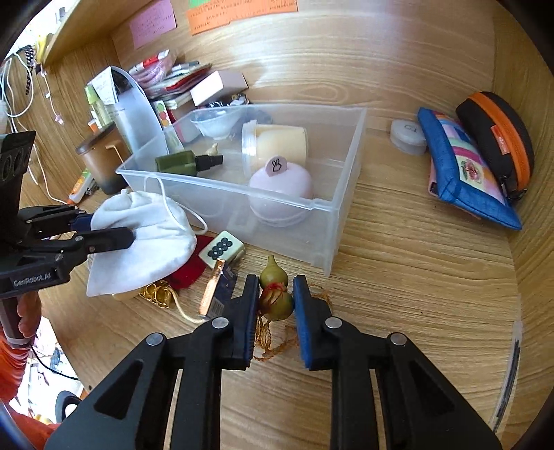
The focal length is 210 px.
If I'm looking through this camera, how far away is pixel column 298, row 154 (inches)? 8.2
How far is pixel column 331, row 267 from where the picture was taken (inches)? 6.1
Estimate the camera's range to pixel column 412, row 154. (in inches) 10.1
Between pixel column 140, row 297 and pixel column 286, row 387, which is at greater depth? pixel column 140, row 297
